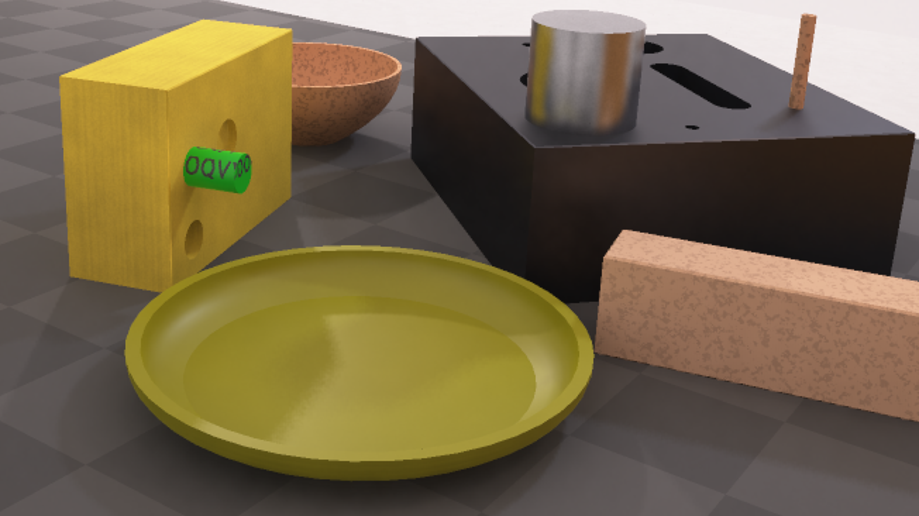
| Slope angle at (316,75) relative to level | 58 deg |
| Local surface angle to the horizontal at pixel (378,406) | 0 deg |
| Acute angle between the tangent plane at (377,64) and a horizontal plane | 79 deg |
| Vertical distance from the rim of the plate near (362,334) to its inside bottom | 1.3 centimetres |
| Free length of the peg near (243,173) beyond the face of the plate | 2.0 centimetres |
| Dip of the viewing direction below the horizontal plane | 23 deg |
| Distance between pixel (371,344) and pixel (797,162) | 17.8 centimetres |
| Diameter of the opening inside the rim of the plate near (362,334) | 13.7 centimetres |
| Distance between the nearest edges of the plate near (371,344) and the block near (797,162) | 0.9 centimetres |
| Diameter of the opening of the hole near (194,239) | 1.5 centimetres |
